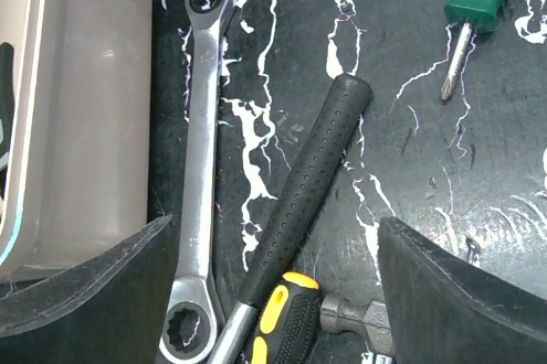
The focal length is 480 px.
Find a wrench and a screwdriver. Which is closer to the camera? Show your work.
Wrench: pixel (193, 304), depth ≈ 24.6 cm
Screwdriver: pixel (285, 332), depth ≈ 21.5 cm
Compare the depths: 21.5 < 24.6
Answer: screwdriver
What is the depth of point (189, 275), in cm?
25.4
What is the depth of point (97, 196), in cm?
22.9
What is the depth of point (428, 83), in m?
0.25
